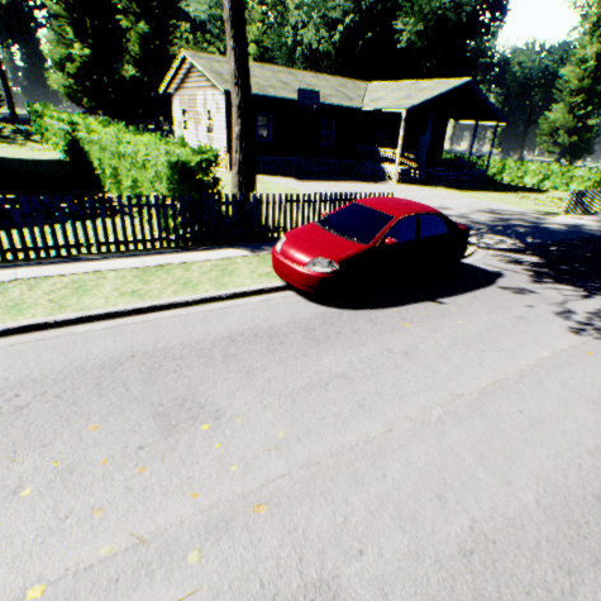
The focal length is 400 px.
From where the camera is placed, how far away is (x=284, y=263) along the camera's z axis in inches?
314

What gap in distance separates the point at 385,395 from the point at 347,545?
223 cm

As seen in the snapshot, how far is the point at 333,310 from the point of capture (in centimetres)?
754

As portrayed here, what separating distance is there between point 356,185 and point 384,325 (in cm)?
2075

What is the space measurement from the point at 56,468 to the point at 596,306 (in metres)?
9.95

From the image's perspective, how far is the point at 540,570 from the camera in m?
2.86

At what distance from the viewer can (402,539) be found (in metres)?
3.11

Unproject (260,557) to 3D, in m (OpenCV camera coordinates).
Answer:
(-0.31, 1.99, 2.98)

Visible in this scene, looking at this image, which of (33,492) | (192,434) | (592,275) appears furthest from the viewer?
(592,275)

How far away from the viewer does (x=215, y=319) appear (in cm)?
697

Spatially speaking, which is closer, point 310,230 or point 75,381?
point 75,381

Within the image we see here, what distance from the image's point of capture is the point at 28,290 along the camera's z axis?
7.46 meters

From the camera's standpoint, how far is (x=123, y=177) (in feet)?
45.6

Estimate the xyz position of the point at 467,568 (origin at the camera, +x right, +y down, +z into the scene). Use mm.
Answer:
(1310, 2106, 2873)

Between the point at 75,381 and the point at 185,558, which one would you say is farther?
the point at 75,381

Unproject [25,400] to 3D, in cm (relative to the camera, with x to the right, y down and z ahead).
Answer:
(-307, 115, 475)

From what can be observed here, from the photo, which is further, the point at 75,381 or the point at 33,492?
the point at 75,381

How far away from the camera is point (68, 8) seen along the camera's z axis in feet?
160

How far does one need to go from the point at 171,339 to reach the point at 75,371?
132cm

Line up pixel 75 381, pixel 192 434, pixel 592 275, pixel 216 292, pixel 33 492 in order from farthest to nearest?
pixel 592 275 > pixel 216 292 > pixel 75 381 > pixel 192 434 > pixel 33 492

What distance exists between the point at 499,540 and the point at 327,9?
5028cm

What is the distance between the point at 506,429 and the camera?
4451 millimetres

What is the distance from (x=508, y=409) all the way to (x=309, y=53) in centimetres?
5182
